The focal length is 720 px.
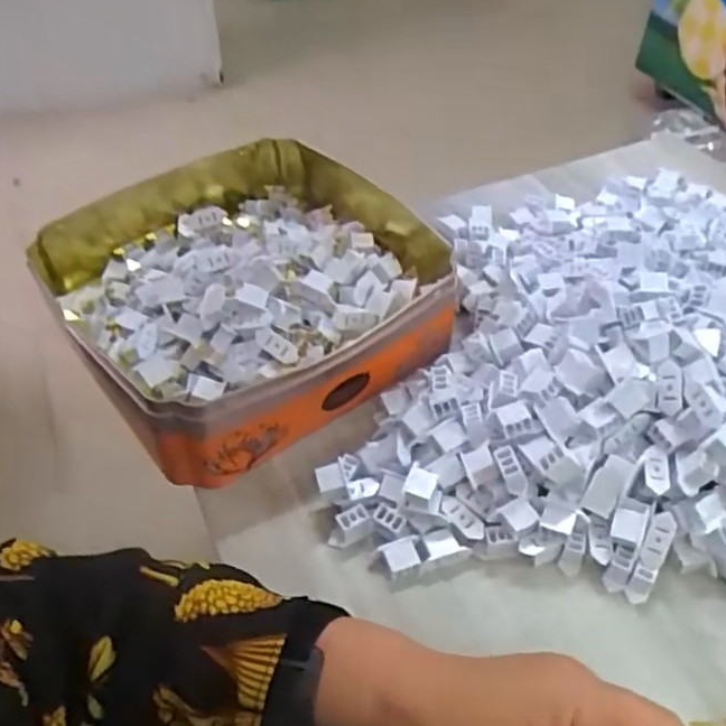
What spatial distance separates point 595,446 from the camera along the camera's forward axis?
43.5 cm

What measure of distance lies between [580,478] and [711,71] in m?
2.068

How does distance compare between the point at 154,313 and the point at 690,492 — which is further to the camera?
the point at 154,313

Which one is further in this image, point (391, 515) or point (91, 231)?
point (91, 231)

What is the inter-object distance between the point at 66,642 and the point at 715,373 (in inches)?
15.29

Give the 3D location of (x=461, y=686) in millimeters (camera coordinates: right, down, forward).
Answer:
(42, 139, 309)

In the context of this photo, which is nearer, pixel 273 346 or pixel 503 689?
pixel 503 689

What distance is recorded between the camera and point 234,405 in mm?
427

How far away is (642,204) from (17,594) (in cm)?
56.5

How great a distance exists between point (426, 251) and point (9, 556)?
0.378 metres

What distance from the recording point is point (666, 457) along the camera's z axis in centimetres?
43.2

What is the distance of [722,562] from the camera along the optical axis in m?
0.419

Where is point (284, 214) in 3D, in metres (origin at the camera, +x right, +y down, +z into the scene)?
(-0.071, -0.133, 0.644)

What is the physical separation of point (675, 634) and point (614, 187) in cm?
44.4

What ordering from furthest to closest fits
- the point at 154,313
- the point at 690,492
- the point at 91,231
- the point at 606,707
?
the point at 91,231 > the point at 154,313 > the point at 690,492 > the point at 606,707

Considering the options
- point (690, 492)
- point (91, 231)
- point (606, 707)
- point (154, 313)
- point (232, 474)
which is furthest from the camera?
point (91, 231)

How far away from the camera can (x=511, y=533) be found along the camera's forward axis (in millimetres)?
429

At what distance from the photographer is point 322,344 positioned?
1.621 feet

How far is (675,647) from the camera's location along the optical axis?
0.401 meters

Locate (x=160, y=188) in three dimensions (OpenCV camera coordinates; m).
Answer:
(-0.189, -0.163, 0.672)

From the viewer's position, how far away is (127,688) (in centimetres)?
34.5

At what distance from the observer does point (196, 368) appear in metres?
0.481

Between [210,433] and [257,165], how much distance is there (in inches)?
12.63
